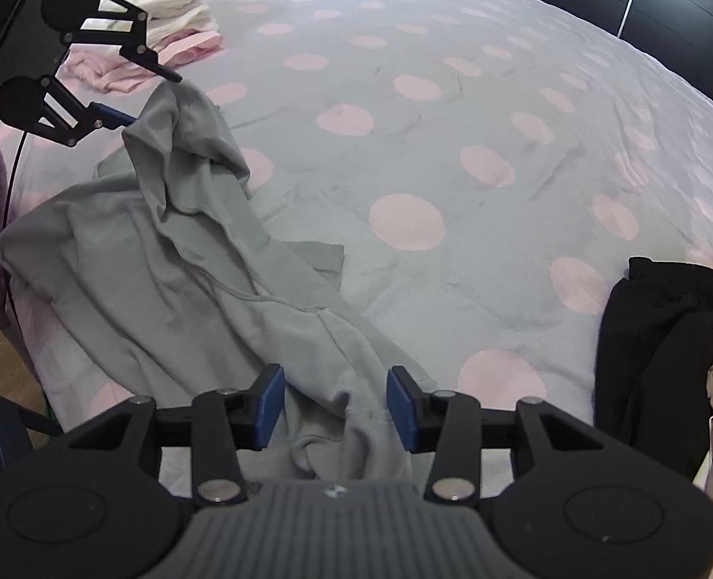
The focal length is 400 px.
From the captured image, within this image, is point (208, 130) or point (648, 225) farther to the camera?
point (648, 225)

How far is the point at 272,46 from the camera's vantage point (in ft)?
1.949

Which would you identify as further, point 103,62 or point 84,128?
point 103,62

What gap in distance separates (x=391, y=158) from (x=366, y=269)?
0.160m

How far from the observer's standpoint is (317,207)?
1.246ft

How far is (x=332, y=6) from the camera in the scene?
0.759 meters

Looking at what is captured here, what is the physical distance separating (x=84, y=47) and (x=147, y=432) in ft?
2.502

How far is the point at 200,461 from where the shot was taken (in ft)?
0.209

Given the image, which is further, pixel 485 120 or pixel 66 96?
pixel 485 120

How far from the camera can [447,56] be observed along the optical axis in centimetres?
62.3

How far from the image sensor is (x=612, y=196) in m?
0.441

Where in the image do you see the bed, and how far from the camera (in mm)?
(451, 135), 473 mm

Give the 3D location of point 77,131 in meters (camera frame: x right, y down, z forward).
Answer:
(-0.226, -0.128, 0.247)

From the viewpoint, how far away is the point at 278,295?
0.945 ft

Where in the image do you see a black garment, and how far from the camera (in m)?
(659,337), 0.299 m

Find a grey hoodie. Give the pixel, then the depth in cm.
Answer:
(195, 284), 30.5 cm

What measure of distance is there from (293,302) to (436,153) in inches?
10.75

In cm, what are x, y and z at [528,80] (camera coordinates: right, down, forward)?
(32.3, -38.3, 61.4)

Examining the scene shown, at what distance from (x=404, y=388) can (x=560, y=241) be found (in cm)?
34.9

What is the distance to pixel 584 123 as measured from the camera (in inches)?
21.51
